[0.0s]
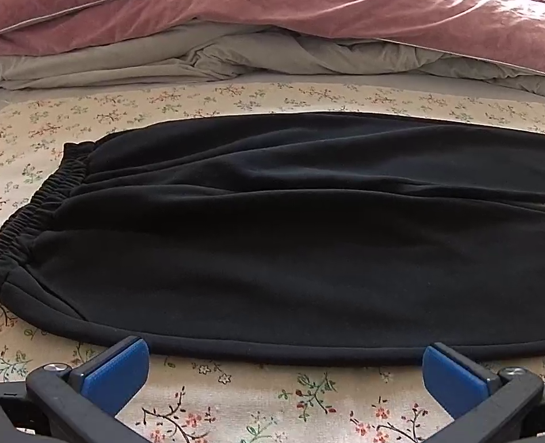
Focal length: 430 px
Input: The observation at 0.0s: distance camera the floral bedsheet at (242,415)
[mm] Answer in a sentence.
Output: Along the camera's viewing axis, the floral bedsheet at (242,415) is 275 mm out.
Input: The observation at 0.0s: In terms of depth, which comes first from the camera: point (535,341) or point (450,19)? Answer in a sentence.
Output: Comparing how far point (535,341) and point (450,19) are from the camera, the nearer is point (535,341).
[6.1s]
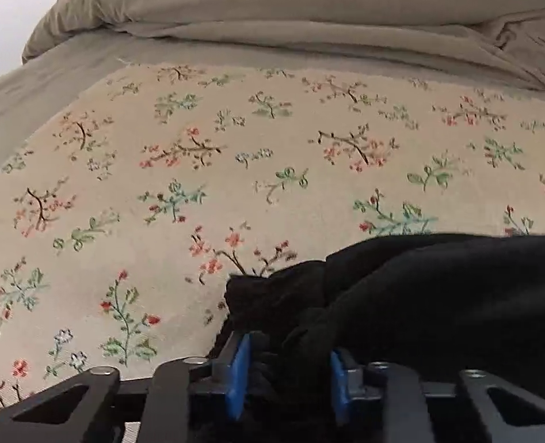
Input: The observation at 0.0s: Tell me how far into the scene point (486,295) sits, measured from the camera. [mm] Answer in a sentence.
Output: Relative to the camera, point (486,295) sits at a depth of 354 mm.
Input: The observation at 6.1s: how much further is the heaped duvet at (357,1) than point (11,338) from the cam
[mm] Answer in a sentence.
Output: The camera's distance to the heaped duvet at (357,1) is greater than its distance to point (11,338) by 194 mm.
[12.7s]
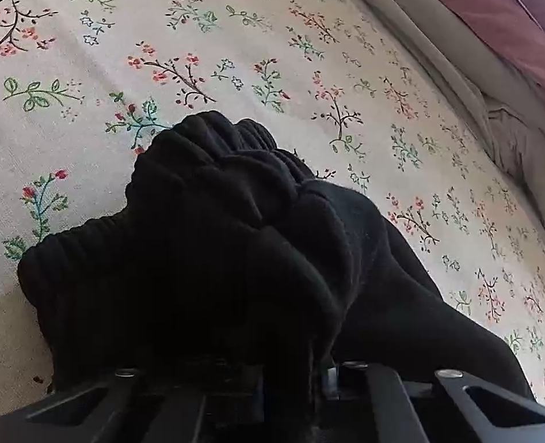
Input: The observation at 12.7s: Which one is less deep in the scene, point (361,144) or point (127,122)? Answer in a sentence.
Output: From the camera's viewpoint, the closer of point (361,144) and point (127,122) is point (127,122).
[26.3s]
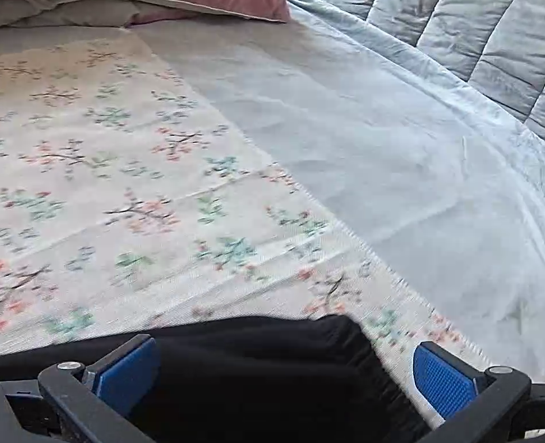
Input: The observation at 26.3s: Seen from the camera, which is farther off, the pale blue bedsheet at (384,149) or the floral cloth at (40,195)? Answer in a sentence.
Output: Of the pale blue bedsheet at (384,149) and the floral cloth at (40,195), the one farther from the camera is the pale blue bedsheet.
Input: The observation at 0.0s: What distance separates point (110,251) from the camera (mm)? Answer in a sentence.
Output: Looking through the camera, point (110,251) is about 389 mm away.
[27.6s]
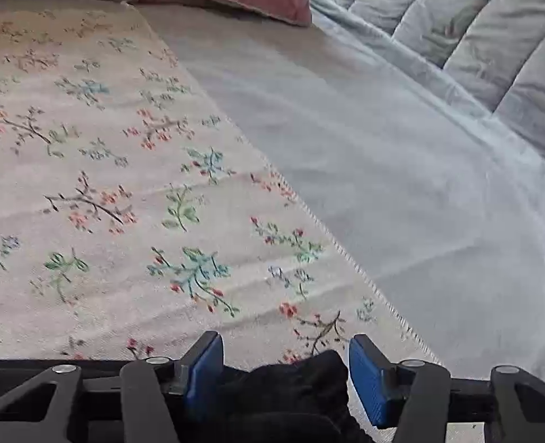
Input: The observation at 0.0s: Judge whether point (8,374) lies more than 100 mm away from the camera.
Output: yes
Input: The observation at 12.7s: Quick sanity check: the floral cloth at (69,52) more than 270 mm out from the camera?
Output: no
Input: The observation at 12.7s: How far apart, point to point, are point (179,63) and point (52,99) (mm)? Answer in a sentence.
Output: The distance separating point (179,63) and point (52,99) is roughly 94 mm.
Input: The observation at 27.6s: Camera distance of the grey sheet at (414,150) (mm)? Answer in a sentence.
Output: The camera depth at the grey sheet at (414,150) is 513 mm.
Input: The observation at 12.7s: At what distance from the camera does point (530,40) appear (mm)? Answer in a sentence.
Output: The camera is separated from point (530,40) by 489 mm.
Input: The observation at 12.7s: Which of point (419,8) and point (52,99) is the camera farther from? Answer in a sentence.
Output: Between point (419,8) and point (52,99), the greater distance from the camera belongs to point (419,8).
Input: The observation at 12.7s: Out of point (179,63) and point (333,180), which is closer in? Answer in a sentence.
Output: Between point (179,63) and point (333,180), the one that comes first in depth is point (179,63).
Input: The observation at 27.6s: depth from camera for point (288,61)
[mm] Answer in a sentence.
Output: The picture puts point (288,61) at a depth of 561 mm.
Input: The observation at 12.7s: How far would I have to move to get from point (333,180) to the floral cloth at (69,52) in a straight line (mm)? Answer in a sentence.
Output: The distance of point (333,180) from the floral cloth at (69,52) is about 194 mm.
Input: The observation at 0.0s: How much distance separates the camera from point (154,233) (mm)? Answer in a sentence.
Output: The depth of point (154,233) is 408 mm.
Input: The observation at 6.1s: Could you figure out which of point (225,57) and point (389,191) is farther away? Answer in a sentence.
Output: Of point (225,57) and point (389,191), the one sitting further away is point (225,57).
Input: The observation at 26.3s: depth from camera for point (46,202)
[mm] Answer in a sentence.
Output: Looking through the camera, point (46,202) is about 282 mm away.
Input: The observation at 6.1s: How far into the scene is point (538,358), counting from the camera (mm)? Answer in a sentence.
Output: Looking through the camera, point (538,358) is about 141 mm away.
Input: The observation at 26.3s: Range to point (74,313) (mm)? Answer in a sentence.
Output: The camera sees point (74,313) at a depth of 227 mm.
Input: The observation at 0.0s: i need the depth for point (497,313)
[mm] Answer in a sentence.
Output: Measured from the camera, point (497,313) is 336 mm away.
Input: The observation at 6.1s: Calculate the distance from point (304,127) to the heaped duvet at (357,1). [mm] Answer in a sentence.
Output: The 3D distance between point (304,127) and the heaped duvet at (357,1) comes to 189 mm.
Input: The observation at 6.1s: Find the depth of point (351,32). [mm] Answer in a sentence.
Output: The range from the camera to point (351,32) is 390 mm.
